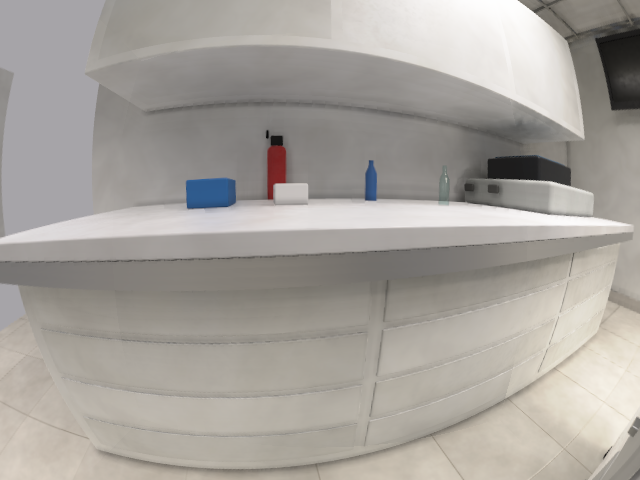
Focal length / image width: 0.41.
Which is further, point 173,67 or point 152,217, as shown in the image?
point 173,67

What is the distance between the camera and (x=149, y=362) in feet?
1.797

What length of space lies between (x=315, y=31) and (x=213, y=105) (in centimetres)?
90.6

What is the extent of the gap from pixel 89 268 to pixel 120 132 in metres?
1.511

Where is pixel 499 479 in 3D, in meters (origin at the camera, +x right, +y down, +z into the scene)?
(0.673, 0.898, 0.526)

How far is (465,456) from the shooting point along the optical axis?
0.689 meters

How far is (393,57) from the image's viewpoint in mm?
907

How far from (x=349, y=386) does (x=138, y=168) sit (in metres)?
1.728

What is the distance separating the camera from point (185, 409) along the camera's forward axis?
594 millimetres

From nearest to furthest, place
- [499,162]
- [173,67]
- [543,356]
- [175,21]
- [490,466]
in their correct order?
[490,466]
[175,21]
[173,67]
[543,356]
[499,162]

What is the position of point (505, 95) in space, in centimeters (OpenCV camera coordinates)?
(102.3, -79.7, 105.1)

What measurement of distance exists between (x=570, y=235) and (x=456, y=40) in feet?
3.460

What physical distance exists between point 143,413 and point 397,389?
817 millimetres

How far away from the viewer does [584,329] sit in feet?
3.518

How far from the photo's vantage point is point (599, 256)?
0.946m

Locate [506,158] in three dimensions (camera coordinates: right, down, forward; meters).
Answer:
(1.362, -0.595, 1.532)

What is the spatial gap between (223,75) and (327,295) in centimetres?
112.3

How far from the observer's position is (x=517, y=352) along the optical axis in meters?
0.854

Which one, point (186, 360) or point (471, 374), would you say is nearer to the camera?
point (186, 360)

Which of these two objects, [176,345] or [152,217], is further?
[152,217]

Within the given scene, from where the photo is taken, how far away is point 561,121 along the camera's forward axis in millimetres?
1187

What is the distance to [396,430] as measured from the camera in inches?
30.64

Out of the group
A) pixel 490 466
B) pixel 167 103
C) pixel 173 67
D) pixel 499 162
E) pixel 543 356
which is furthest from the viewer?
pixel 499 162
